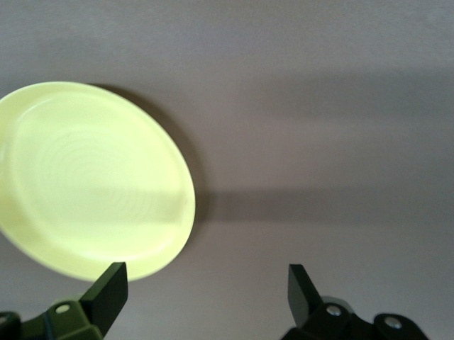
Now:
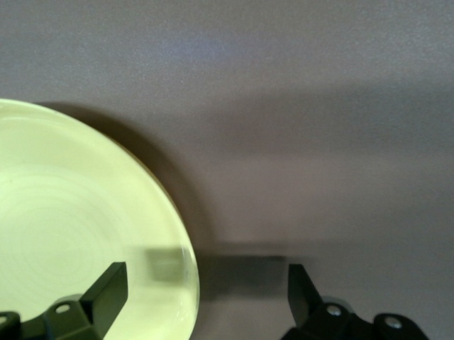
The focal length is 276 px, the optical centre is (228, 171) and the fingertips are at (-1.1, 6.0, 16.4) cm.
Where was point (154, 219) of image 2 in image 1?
[167, 166]
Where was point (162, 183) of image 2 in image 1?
[173, 142]
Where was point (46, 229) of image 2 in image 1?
[90, 170]
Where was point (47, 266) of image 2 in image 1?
[89, 195]
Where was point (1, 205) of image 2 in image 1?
[60, 152]
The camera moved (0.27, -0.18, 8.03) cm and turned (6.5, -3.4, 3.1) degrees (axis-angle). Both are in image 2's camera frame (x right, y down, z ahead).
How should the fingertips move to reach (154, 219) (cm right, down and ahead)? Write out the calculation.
Same point in image 1: (167, 166)
Lens distortion: small
Without the rotation = (167, 166) rotated by (-6.5, 3.4, -3.1) degrees = (184, 200)
Disparity in x = 184 − 154 = 30 px
Pixels from centre = 184 − 228 = -44 px
Depth = (focal length × move right − pixels from centre × move ahead) / disparity = (276 × 0.27 − (-44) × 8.03) / 30 = (74.52 − (-353.32)) / 30 = 427.84 / 30 = 14.3 cm
Right of the camera = (x − centre x) × depth / focal length = (154 − 228) × 14.3 / 276 = -3.8 cm
Down from the camera = (y − centre y) × depth / focal length = (219 − 171) × 14.3 / 276 = 2.5 cm
Offset = (right, down, depth) − fingertips = (-3.8, 2.5, 14.3) − (-1.1, 6.0, 16.4) = (-2.7, -3.5, -2.1) cm
Would closing now pinch that exact spot? no
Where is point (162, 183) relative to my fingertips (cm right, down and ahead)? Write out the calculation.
Same point in image 1: (173, 142)
Lens distortion: small
Without the rotation = (173, 142) rotated by (-6.5, 3.4, -3.1) degrees = (189, 176)
Disparity in x = 189 − 162 = 27 px
Pixels from centre = 189 − 228 = -39 px
Depth = (focal length × move right − pixels from centre × move ahead) / disparity = (276 × 0.27 − (-39) × 8.03) / 27 = (74.52 − (-313.17)) / 27 = 387.69 / 27 = 14.4 cm
Right of the camera = (x − centre x) × depth / focal length = (162 − 228) × 14.4 / 276 = -3.4 cm
Down from the camera = (y − centre y) × depth / focal length = (183 − 171) × 14.4 / 276 = 0.6 cm
Offset = (right, down, depth) − fingertips = (-3.4, 0.6, 14.4) − (-1.1, 6.0, 16.4) = (-2.3, -5.4, -2.0) cm
Would closing now pinch that exact spot? no
